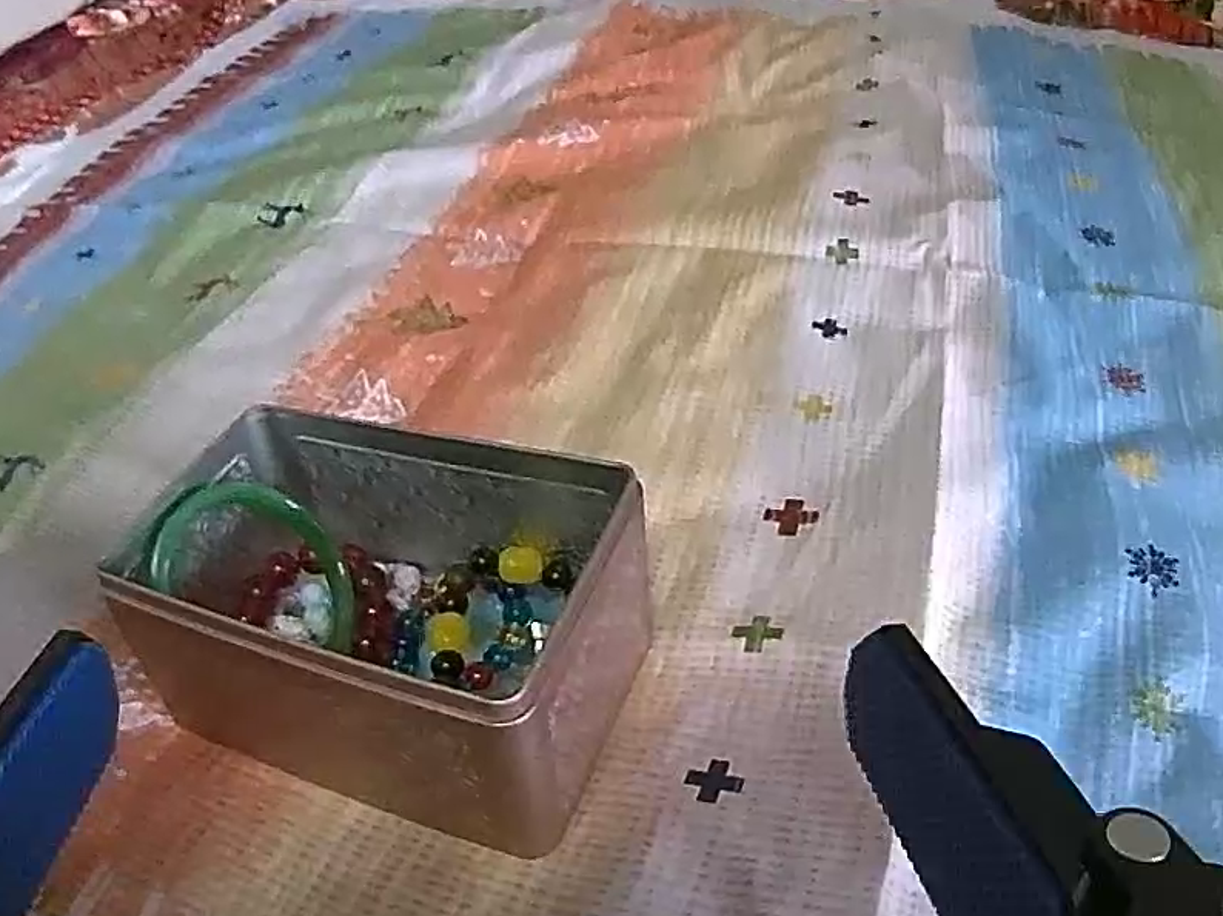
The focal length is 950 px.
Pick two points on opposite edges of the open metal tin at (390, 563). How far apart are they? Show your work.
Physical size: about 11.3 cm
Opposite edges: (309, 781), (438, 436)
Size in the image = sqrt((438 - 309)^2 + (781 - 436)^2) = 368 px
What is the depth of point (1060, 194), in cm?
45.9
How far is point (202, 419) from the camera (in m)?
0.416
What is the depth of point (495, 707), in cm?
20.2
